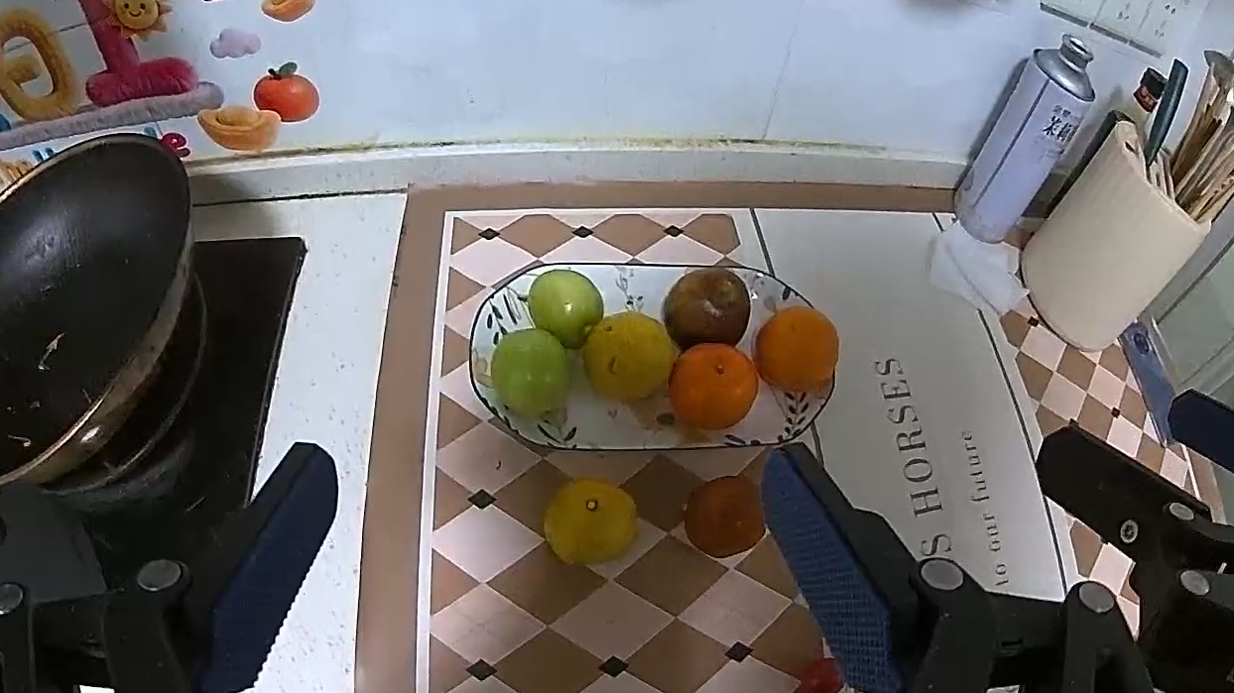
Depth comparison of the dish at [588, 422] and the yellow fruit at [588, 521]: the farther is the dish.
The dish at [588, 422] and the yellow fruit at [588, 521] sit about 96 mm from each other.
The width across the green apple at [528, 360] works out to 52 mm.
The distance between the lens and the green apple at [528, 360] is 398 mm.
